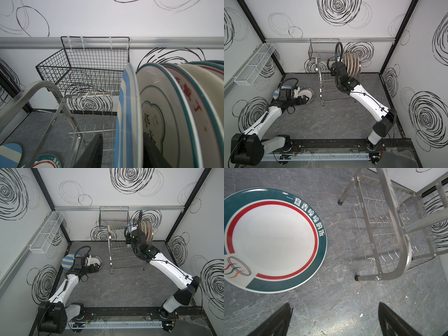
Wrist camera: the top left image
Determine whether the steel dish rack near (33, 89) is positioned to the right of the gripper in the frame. No
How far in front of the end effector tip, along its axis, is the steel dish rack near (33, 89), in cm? 9.0 cm
